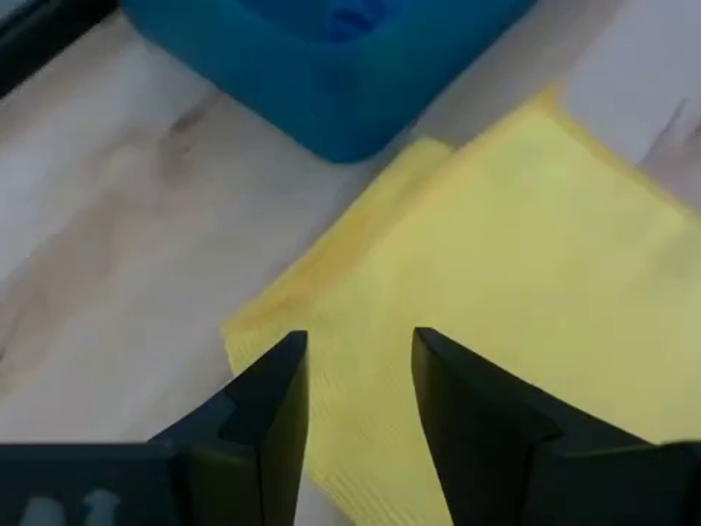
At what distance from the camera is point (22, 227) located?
0.19 meters

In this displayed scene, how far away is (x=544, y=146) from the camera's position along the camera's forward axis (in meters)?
0.19

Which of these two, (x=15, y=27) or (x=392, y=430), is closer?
(x=392, y=430)

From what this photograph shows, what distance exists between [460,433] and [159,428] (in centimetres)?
11.4

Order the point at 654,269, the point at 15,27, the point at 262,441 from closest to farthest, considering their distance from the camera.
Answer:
the point at 262,441
the point at 654,269
the point at 15,27

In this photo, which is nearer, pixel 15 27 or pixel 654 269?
pixel 654 269

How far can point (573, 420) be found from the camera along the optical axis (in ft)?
0.21

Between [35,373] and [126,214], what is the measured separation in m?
0.07

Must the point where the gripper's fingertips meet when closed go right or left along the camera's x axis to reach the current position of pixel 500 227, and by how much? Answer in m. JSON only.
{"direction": "right", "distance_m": 0.053}

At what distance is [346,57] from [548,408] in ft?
0.37

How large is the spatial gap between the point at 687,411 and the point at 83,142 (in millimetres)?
256

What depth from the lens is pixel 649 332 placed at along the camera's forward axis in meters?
0.16

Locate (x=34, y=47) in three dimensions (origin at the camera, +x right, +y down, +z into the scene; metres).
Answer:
(-0.165, -0.112, 0.233)

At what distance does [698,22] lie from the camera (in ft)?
0.71

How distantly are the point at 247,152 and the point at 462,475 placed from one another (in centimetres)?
16.2

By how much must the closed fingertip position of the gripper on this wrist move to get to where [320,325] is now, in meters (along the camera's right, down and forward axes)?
(-0.012, 0.001, 0.052)

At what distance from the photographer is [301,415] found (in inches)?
3.43

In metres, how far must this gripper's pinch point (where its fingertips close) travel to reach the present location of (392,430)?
0.05

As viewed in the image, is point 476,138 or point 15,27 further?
point 15,27

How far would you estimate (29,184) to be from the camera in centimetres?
20.4

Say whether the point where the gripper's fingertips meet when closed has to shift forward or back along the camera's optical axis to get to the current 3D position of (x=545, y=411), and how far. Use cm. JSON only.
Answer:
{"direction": "back", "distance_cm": 4.2}

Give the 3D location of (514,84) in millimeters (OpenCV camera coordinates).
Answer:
(70, -77, 209)

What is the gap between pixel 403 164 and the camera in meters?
0.19

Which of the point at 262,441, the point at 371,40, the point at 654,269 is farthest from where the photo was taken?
the point at 654,269

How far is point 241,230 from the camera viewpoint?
0.19 meters

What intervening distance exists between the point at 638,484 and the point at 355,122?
14.5 centimetres

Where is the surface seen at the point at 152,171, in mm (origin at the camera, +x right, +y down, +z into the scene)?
(-87, -40, 202)
